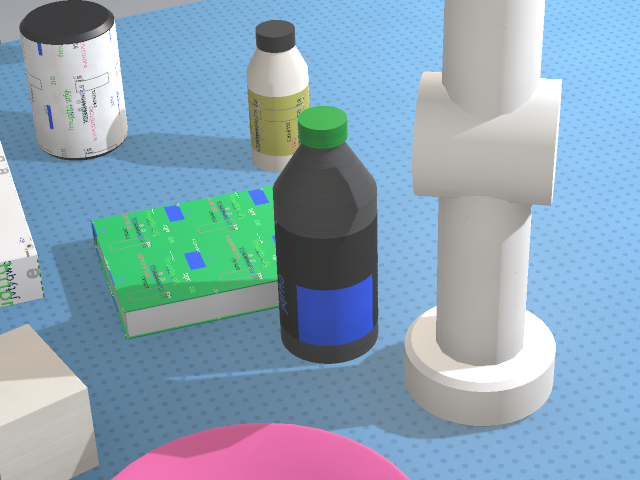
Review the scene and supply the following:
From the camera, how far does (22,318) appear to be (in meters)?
1.005

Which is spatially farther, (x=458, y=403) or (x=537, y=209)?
(x=537, y=209)

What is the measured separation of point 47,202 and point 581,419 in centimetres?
45.6

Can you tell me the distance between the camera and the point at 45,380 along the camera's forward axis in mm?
852

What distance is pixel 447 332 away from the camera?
2.928 ft

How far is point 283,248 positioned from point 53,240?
239mm

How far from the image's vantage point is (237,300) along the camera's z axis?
995 millimetres

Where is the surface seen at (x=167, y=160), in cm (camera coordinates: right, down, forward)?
(-12.2, -6.4, 117.5)

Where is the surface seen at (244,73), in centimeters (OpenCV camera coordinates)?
(-6.7, -14.7, 129.5)

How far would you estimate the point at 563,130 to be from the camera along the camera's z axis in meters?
1.196

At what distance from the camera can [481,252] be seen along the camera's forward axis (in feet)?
2.775

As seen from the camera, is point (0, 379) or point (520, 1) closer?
point (520, 1)

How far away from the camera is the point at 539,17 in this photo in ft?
2.579

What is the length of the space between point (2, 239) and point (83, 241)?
0.078m

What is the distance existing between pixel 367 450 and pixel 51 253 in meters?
0.329

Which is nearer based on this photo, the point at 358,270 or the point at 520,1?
the point at 520,1

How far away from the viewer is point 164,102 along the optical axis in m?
1.255
